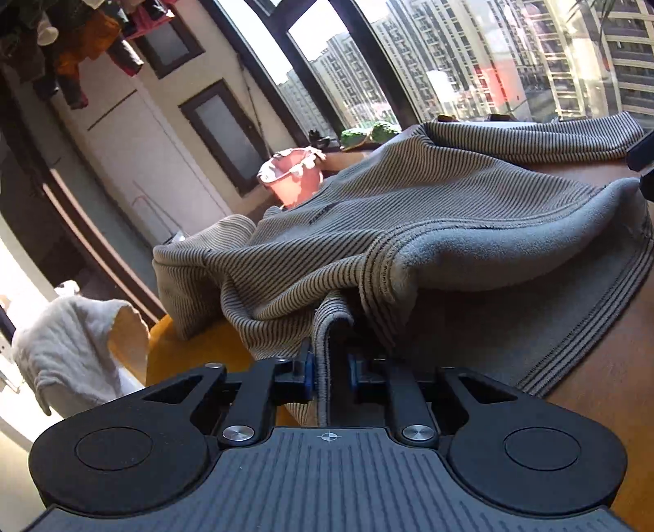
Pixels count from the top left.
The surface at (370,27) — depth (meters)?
Its depth is about 1.02m.

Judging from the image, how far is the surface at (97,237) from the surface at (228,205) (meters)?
Roughly 1.25m in a straight line.

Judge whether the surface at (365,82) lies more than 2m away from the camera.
no

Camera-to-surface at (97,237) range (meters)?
I'd estimate 1.23m.

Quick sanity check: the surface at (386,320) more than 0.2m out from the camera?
no

